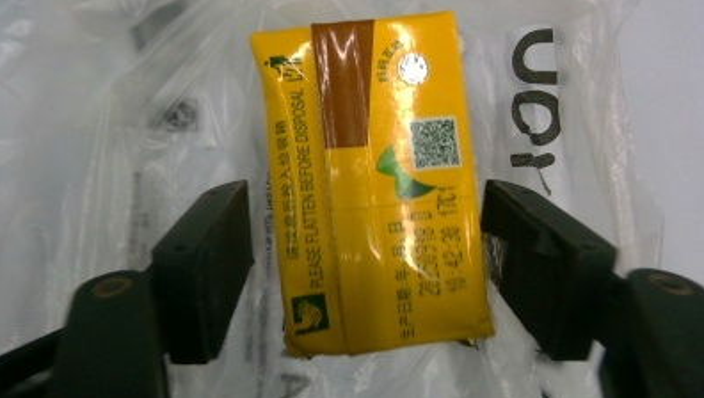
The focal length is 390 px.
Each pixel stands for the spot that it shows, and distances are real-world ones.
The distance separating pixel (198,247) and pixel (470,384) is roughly 15 cm.
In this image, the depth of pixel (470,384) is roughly 18 cm.
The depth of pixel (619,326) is 7 cm.
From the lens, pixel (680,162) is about 20 cm away.
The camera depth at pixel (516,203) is 9 cm.
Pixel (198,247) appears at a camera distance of 7 cm.
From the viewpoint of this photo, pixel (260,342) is 17 cm away.
